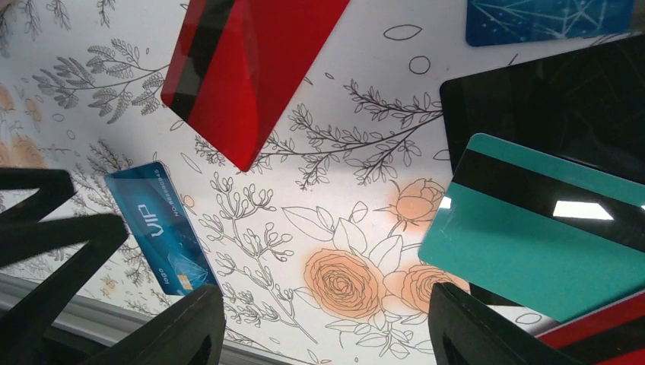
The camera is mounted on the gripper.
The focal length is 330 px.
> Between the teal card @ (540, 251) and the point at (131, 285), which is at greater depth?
Of the teal card @ (540, 251) and the point at (131, 285), the one sitting further away is the point at (131, 285).
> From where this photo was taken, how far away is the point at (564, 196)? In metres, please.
The z-distance from the camera to the point at (564, 196) is 0.099 m.
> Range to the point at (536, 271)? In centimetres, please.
From the lens, the point at (536, 271) is about 11.1 cm away.
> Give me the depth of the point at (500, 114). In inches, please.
The point at (500, 114) has a depth from the camera of 3.9 in.
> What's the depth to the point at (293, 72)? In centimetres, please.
Relative to the camera, the point at (293, 72) sits at a depth of 11.8 cm.
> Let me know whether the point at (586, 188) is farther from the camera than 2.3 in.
Yes.
